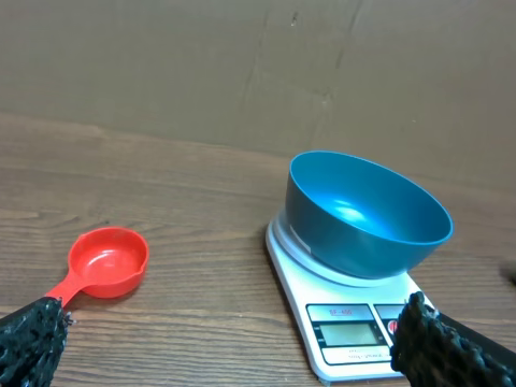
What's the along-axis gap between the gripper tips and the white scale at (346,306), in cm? 17.2 centimetres
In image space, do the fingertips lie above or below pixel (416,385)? Above
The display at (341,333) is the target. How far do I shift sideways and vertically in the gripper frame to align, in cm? Right: 8.9 centimetres, down: 16.5 centimetres
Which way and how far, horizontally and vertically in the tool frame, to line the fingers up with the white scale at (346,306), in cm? Right: 10.1 centimetres, down: 16.1 centimetres
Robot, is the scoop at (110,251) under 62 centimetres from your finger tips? Yes
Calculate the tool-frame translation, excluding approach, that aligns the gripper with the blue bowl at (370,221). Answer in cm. Right: 16.2 centimetres, down: 14.4 centimetres
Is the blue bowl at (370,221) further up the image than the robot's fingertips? Yes
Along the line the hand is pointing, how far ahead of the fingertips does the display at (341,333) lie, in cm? 14.3 centimetres
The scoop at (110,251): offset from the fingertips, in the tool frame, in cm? Left: 11.5 centimetres, down: 11.3 centimetres, forward: 19.0 centimetres
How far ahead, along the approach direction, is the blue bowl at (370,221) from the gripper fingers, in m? 0.296 metres
